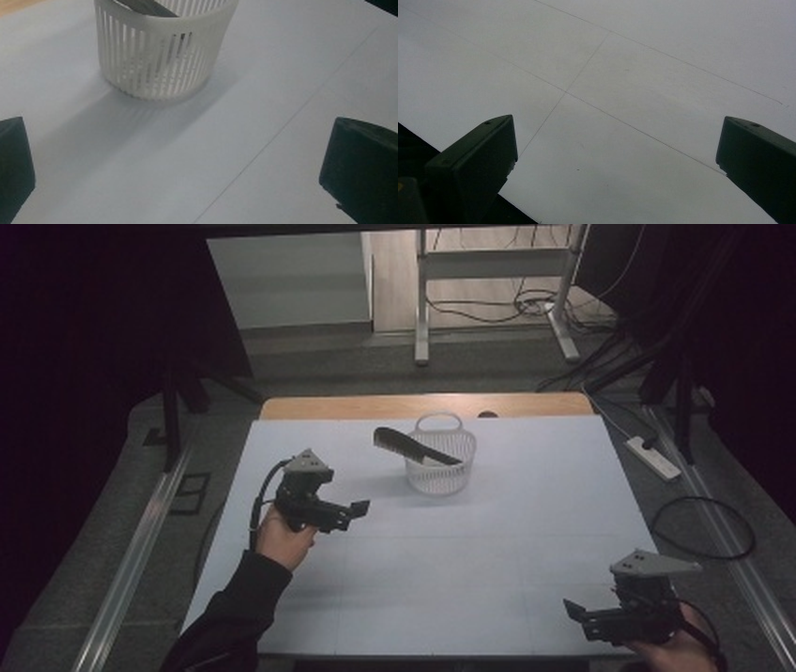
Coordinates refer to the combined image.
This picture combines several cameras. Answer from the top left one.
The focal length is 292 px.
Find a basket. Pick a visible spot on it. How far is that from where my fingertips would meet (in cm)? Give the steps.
Where the fingertips would meet: at (171, 141), depth ~ 10.8 cm
Basket: at (162, 50), depth ~ 22.1 cm
Ahead = object depth - fingertip depth = 22.1 - 10.8 = 11.3 cm
Right of the fingertips ~ -0.1 cm
Down from the fingertips ~ -7.4 cm
Total distance = sqrt(ahead**2 + right**2 + down**2) = sqrt(11.3**2 + (-0.1)**2 + (-7.4)**2) = 13.5 cm
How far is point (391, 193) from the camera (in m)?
0.068
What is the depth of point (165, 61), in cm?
23.2
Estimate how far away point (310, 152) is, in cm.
27.7
